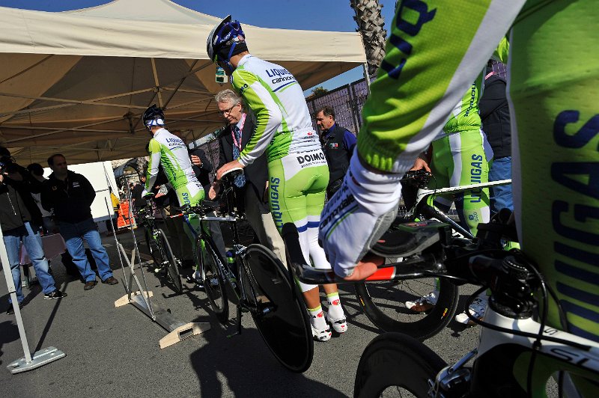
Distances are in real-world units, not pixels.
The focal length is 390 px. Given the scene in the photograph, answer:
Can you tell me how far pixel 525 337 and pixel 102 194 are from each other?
2028cm

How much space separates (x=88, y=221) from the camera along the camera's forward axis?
658cm

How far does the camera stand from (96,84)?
725 cm

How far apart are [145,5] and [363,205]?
272 inches

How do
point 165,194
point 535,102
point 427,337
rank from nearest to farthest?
point 535,102
point 427,337
point 165,194

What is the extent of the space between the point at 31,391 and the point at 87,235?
3.80 metres

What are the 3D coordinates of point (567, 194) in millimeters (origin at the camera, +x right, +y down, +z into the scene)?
(443, -8, 653)

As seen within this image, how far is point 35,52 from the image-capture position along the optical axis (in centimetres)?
360

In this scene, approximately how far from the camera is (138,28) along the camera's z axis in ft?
14.0

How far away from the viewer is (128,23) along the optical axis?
4.20 m

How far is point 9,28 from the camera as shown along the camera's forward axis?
341 centimetres

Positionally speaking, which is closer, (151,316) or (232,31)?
(232,31)

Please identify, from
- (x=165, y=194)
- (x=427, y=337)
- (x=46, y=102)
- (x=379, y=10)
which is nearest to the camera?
(x=427, y=337)

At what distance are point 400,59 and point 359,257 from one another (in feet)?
1.15

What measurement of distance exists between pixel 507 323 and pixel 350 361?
2.00 meters

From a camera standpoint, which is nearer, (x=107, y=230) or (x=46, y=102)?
(x=46, y=102)

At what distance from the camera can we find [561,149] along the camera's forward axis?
2.13 feet

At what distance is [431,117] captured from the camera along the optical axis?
25.3 inches

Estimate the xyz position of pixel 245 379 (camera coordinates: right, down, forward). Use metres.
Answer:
(-0.36, 1.19, 2.59)

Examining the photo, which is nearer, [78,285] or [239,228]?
[239,228]

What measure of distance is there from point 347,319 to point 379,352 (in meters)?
2.08

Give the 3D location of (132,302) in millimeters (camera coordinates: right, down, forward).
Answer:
(-2106, 1311, 4988)

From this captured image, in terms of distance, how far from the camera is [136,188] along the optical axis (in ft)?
29.9
